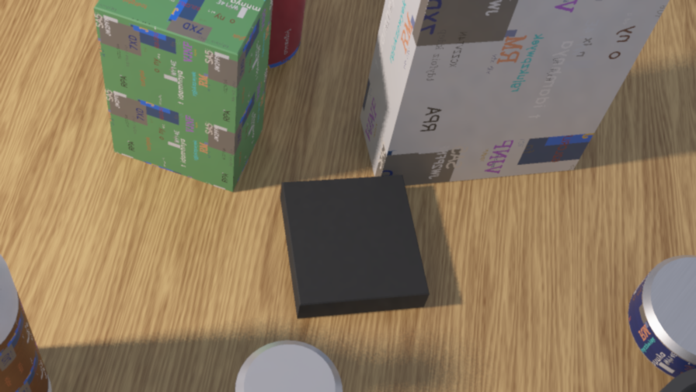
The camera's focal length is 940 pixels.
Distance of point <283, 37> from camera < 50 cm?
No.
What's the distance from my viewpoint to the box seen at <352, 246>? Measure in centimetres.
64.0 cm.
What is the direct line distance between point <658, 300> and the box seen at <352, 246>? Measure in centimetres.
20.8 cm.
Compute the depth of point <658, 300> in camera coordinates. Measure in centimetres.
63.1 cm.
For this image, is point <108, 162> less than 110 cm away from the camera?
Yes.
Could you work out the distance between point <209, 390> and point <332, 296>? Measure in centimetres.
9.9 cm.
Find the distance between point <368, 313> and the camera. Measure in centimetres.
63.8 cm.
